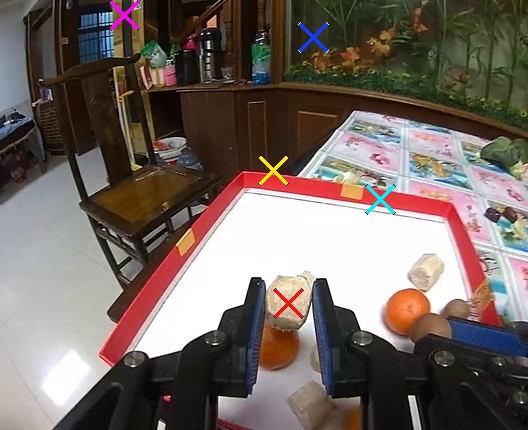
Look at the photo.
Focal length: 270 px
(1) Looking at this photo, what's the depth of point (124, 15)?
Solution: 1.47 m
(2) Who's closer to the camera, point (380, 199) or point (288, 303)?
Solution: point (288, 303)
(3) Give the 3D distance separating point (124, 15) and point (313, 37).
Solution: 1.47 m
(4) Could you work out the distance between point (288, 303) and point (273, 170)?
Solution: 1.64 m
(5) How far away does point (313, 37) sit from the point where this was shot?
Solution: 1.28 m
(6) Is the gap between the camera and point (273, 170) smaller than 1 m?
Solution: no
